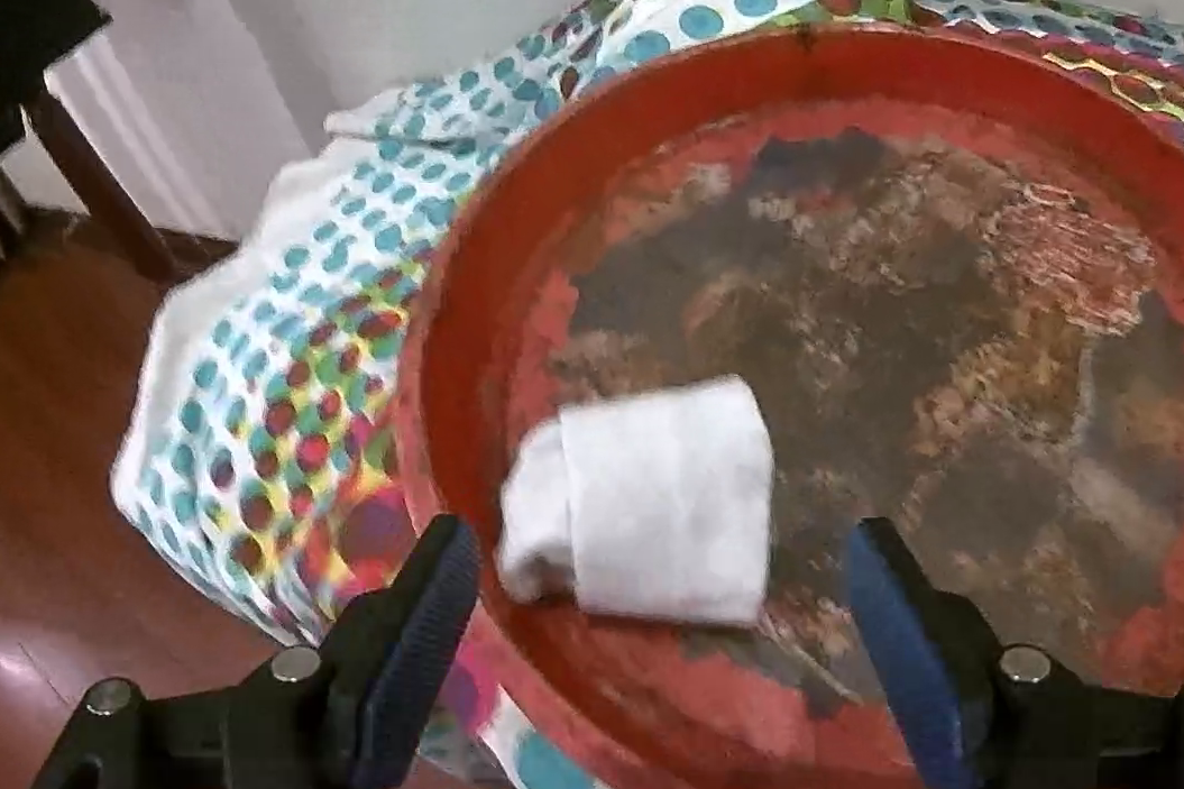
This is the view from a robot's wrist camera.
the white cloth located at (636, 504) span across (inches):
2.5
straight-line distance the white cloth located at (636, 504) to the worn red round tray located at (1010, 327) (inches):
6.1
